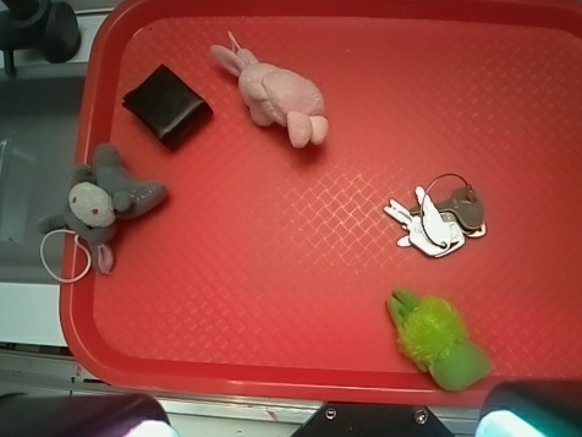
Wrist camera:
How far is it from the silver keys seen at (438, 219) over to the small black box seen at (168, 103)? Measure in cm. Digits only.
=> 21.6
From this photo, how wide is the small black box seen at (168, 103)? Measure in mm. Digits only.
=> 55
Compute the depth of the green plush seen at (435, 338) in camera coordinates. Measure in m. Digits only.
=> 0.256
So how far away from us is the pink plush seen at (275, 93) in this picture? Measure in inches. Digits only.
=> 10.8
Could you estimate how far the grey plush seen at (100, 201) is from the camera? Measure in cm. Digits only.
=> 27.1
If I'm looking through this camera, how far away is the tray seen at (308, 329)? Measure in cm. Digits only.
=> 29.0
